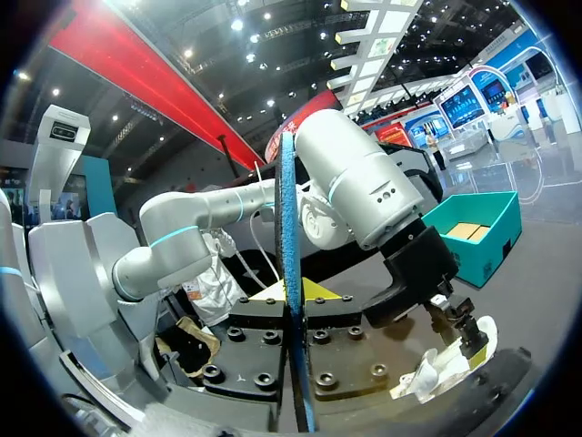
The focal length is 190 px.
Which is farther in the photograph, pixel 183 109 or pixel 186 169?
pixel 186 169

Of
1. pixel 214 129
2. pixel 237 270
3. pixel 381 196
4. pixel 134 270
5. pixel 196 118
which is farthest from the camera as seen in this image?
pixel 214 129

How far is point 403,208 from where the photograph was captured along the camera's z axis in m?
0.168

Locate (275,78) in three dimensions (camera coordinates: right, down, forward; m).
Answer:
(-0.627, -4.220, 5.200)

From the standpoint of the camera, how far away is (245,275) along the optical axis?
2536mm

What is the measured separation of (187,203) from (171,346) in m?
1.979

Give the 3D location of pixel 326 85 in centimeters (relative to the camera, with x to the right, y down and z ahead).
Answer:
(117.8, -465.2, 609.8)

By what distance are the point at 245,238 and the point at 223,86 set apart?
481.4 cm

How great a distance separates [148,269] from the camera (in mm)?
299

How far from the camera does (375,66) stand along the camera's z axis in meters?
5.241

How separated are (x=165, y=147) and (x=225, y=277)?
652.7 cm

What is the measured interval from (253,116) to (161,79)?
3700mm

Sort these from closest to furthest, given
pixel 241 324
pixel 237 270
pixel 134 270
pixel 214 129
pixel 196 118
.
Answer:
pixel 241 324
pixel 134 270
pixel 237 270
pixel 196 118
pixel 214 129

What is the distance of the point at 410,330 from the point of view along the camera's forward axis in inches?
13.61

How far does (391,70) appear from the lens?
17.759 feet

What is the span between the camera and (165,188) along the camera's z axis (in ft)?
19.852

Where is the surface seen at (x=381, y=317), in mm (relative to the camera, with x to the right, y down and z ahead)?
(88, 111, 162)

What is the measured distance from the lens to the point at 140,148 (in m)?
4.703

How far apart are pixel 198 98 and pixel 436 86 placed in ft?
29.784

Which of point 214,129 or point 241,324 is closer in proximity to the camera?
point 241,324

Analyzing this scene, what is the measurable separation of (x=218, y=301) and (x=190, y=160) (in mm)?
6647

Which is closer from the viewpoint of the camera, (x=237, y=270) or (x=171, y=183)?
(x=237, y=270)

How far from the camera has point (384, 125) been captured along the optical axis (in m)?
6.501
